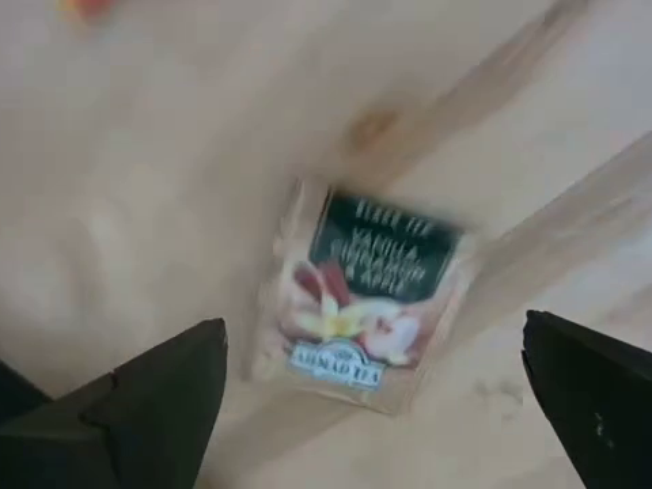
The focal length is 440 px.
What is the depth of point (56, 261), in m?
0.15
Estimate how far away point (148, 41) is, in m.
0.13
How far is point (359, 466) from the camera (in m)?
0.19
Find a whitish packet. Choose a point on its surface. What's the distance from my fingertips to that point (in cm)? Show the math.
Where the fingertips would meet: pixel (371, 326), depth ≈ 11.0 cm
Whitish packet: pixel (364, 290), depth ≈ 15.5 cm
Forward = object depth − fingertip depth = 15.5 − 11.0 = 4.5 cm
Right of the fingertips ≈ 0.2 cm
Down from the fingertips ≈ -0.5 cm
Total distance = √(forward² + right² + down²) = √(4.5² + 0.2² + (-0.5)²) = 4.5 cm
